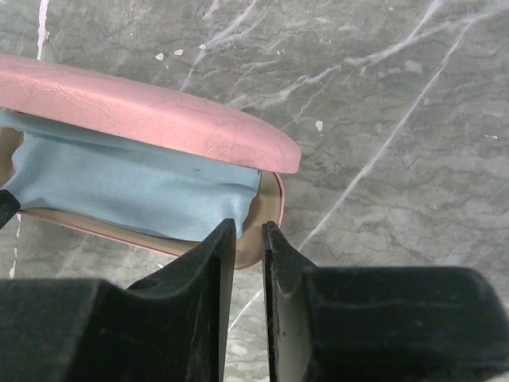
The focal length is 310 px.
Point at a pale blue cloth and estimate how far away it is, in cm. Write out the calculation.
Location: (131, 185)
Edges: (13, 158), (247, 215)
Size in pixels = sqrt((247 - 13)^2 + (215 - 158)^2) = 241 px
Real size ≈ 13.1 cm
Depth = focal length * real size / size in pixels = 310 * 13.1 / 241 = 16.9 cm
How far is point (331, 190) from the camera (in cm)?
17.0
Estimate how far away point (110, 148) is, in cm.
17.0
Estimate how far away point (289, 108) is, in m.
0.17
